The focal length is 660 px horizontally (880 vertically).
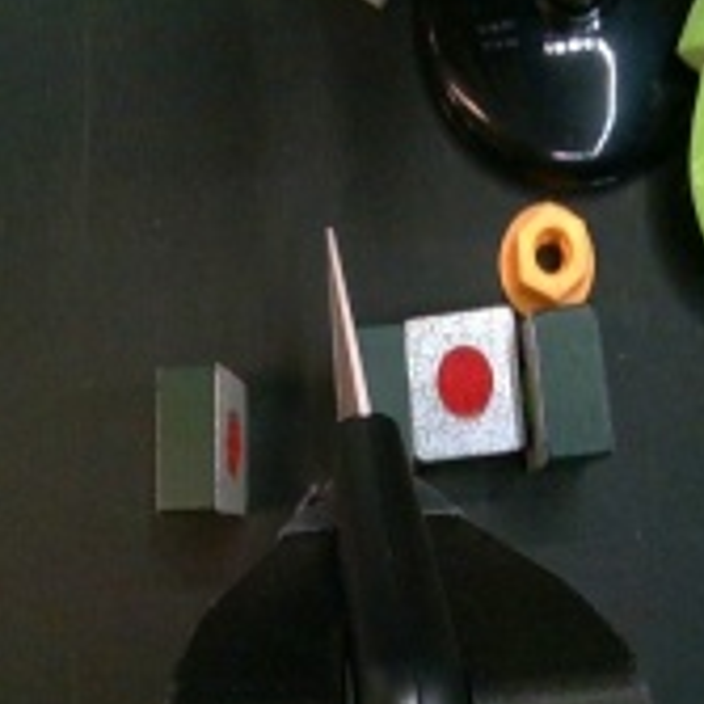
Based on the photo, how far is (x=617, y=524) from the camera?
0.774ft

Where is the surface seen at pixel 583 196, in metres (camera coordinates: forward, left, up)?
(0.259, -0.089, 0.044)

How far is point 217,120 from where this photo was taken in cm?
27.9

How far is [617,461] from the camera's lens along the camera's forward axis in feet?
0.79

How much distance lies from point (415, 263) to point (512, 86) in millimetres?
61

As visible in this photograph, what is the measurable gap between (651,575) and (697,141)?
113 millimetres

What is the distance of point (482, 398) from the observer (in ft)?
0.74

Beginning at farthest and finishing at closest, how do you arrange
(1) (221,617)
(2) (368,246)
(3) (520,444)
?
(2) (368,246) → (3) (520,444) → (1) (221,617)

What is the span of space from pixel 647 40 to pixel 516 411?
0.383 feet

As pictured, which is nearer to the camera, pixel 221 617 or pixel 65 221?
pixel 221 617

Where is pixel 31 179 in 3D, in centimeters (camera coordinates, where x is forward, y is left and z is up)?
(28.2, 13.6, 5.5)

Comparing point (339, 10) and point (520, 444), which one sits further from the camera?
point (339, 10)

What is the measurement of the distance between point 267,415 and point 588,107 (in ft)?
0.48

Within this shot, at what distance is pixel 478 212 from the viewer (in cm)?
26.1

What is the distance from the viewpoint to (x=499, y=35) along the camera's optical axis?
25.8cm

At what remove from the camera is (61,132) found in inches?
11.20

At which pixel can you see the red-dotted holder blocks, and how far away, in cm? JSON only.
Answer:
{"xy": [470, 381], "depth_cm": 22.6}

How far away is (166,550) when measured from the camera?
247mm
